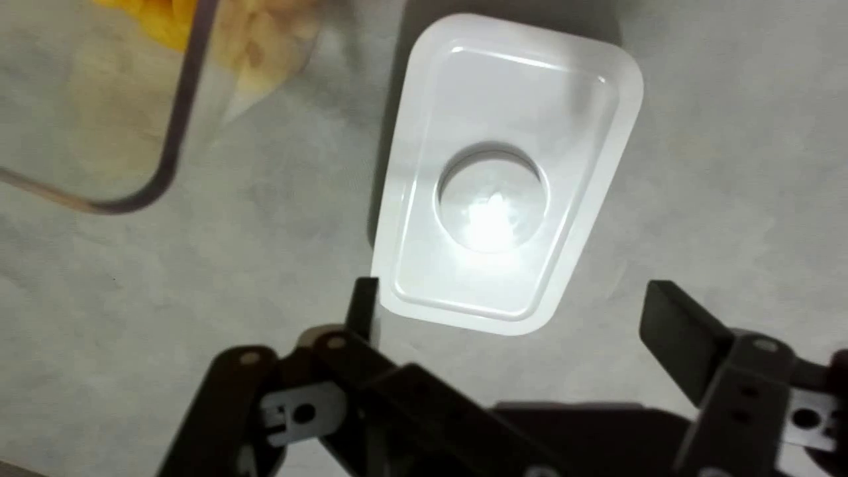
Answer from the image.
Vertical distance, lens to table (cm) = 25.3
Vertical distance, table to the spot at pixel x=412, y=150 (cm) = 3.4
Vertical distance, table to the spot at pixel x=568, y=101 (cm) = 3.2
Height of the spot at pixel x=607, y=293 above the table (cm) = 0.0
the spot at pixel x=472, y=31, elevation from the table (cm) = 3.2
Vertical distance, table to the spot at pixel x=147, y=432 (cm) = 0.0
